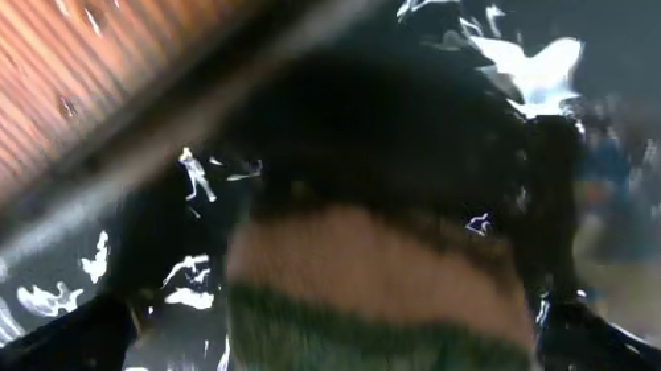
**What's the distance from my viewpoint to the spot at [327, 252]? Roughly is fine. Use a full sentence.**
The spot at [327, 252] lies at roughly 8cm from the camera.

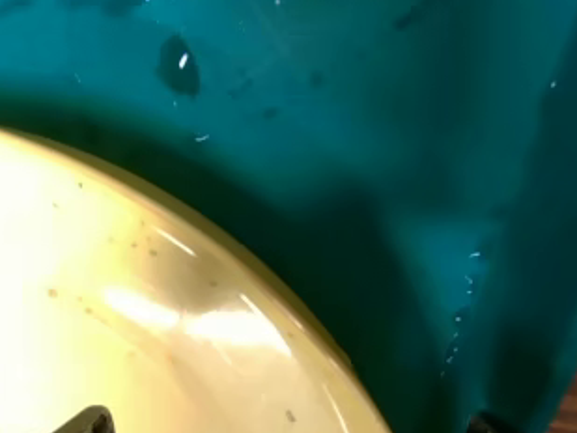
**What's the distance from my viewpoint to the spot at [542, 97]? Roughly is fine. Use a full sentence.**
The spot at [542, 97] lies at roughly 9cm from the camera.

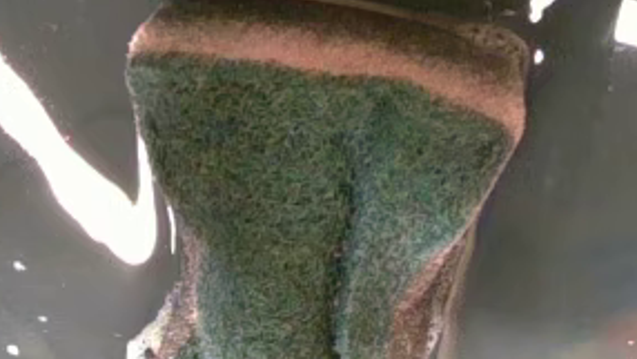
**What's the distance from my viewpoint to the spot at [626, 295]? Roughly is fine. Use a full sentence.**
The spot at [626, 295] lies at roughly 13cm from the camera.

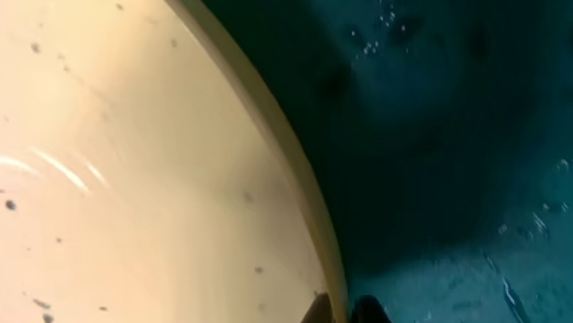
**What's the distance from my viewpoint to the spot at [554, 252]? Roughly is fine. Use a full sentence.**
The spot at [554, 252] lies at roughly 9cm from the camera.

